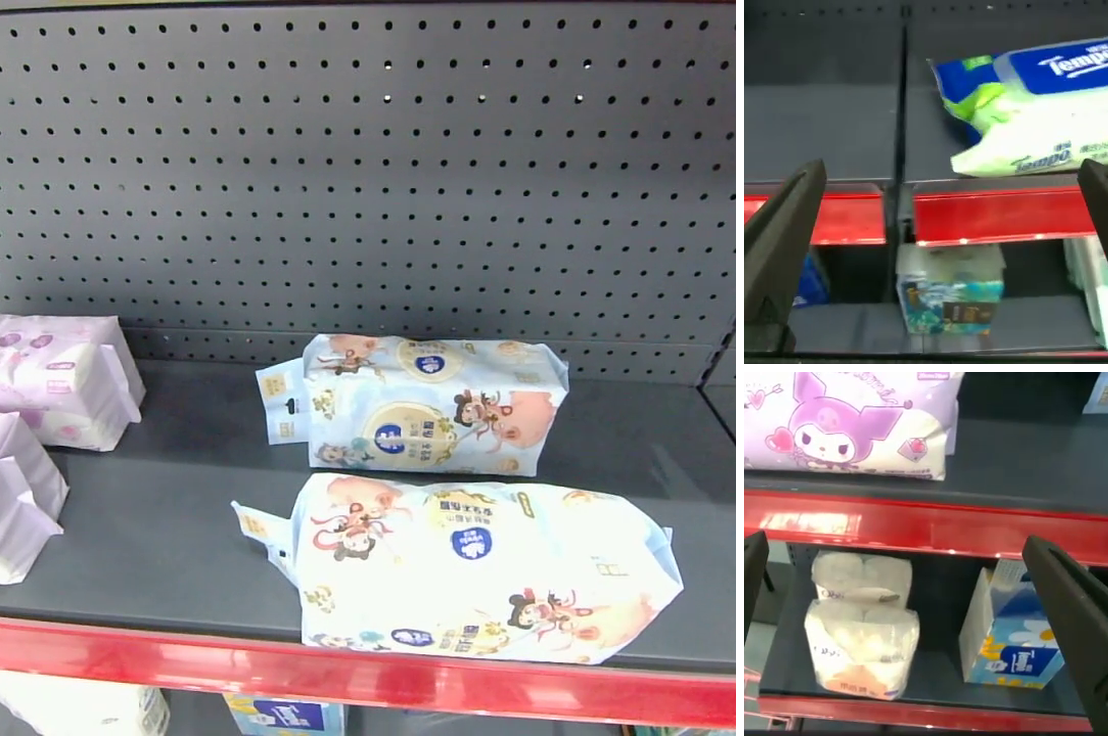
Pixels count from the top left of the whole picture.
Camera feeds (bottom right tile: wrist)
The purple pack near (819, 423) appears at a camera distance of 9.0 inches.
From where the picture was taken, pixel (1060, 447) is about 13.5 inches away.
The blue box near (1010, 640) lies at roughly 20.1 inches from the camera.
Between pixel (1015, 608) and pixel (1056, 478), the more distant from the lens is pixel (1015, 608).
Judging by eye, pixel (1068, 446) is 13.6 inches from the camera.
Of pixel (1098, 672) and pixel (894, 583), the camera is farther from pixel (894, 583).
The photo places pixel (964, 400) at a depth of 15.6 inches.
